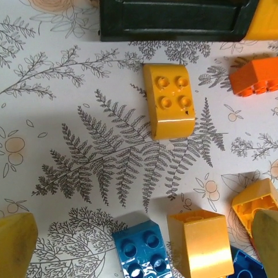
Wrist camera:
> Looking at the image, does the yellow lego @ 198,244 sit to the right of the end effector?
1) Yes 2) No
1
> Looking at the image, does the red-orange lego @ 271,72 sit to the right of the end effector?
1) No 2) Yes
2
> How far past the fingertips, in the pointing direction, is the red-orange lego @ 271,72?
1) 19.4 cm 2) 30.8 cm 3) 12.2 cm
3
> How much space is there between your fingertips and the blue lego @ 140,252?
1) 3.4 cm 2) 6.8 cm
2
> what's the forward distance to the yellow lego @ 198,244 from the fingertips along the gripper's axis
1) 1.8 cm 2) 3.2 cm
2
